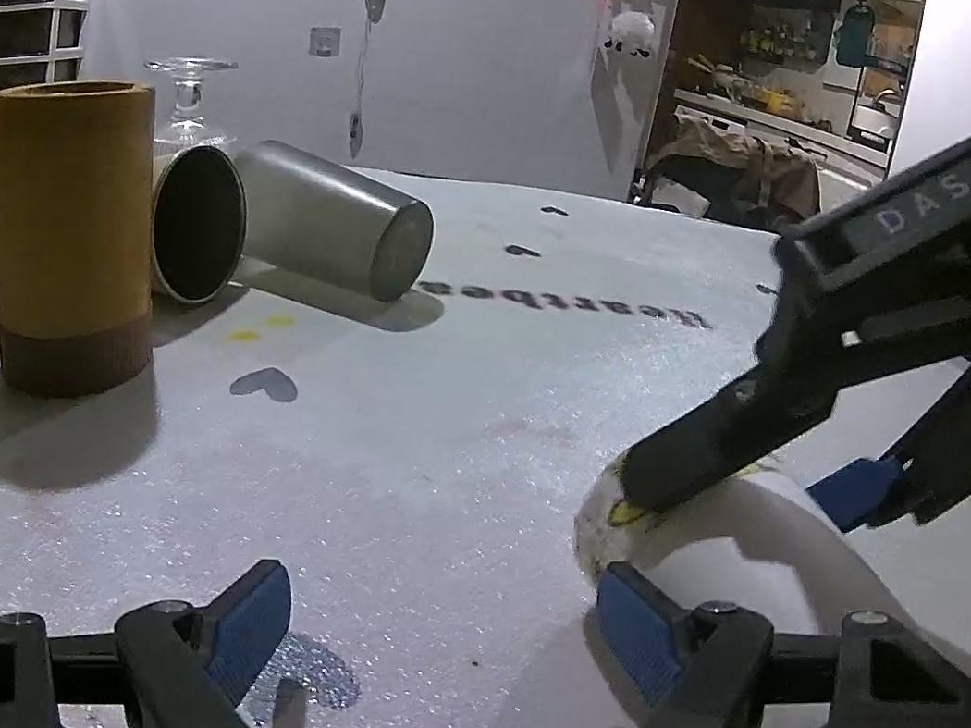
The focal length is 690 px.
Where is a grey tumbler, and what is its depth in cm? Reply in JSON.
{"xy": [319, 220], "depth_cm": 36.2}
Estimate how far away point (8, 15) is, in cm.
82.4
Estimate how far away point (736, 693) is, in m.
0.074
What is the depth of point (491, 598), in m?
0.202
